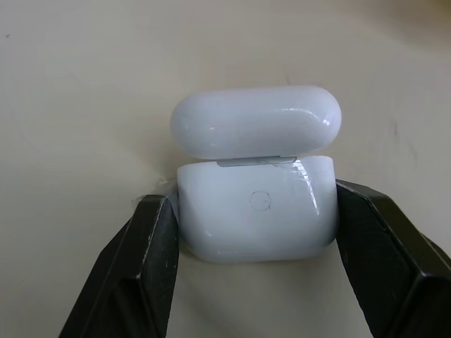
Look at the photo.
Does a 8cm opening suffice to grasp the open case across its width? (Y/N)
Y.
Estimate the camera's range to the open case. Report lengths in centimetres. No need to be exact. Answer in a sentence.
From the lens, the open case is about 8cm away.
